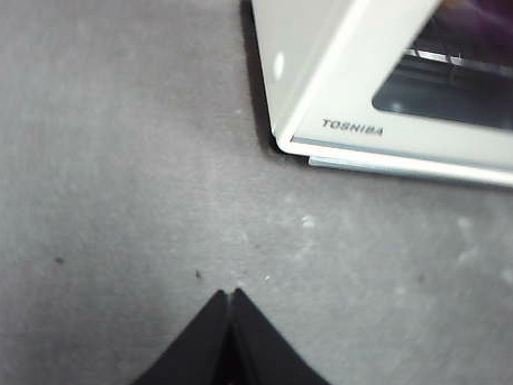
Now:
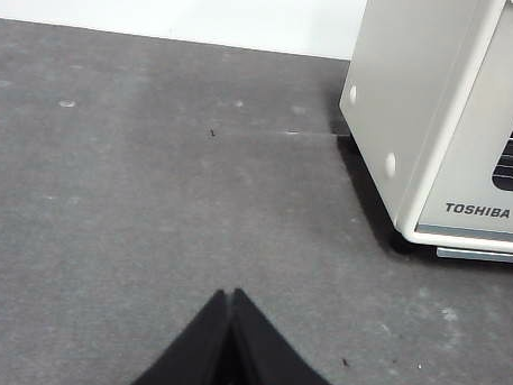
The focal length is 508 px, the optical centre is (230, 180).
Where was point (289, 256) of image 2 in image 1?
[162, 155]
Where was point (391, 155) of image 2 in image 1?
[280, 55]
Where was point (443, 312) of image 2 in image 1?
[303, 220]
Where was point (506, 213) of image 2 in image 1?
[379, 131]
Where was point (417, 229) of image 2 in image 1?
[292, 140]
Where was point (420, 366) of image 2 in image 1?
[268, 277]
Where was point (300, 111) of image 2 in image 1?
out of view
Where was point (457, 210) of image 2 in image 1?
[333, 126]
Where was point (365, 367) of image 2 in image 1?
[216, 279]
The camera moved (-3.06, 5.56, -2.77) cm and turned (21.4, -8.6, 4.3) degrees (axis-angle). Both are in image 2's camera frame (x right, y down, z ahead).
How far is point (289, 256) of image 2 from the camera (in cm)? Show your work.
Same point in image 1: (162, 155)
Lens distortion: small
With the camera's turn undone = (162, 155) rotated by (-21.4, 8.6, -4.3) degrees = (244, 353)
Disparity in y = 353 - 256 = 97 px
Pixels from centre = 353 - 180 = 173 px
Depth = (focal length * move down - pixels from centre * move ahead) / disparity = (508 * 5.56 - 173 * (-2.77)) / 97 = (2824.48 - (-479.21)) / 97 = 3303.69 / 97 = 34.1 cm
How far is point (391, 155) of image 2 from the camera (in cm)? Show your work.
Same point in image 1: (280, 55)
Lens distortion: small
With the camera's turn undone = (280, 55) rotated by (-21.4, 8.6, -4.3) degrees = (355, 241)
Disparity in y = 241 - 155 = 86 px
Pixels from centre = 241 - 180 = 61 px
Depth = (focal length * move down - pixels from centre * move ahead) / disparity = (508 * 5.56 - 61 * (-2.77)) / 86 = (2824.48 - (-168.97)) / 86 = 2993.45 / 86 = 34.8 cm
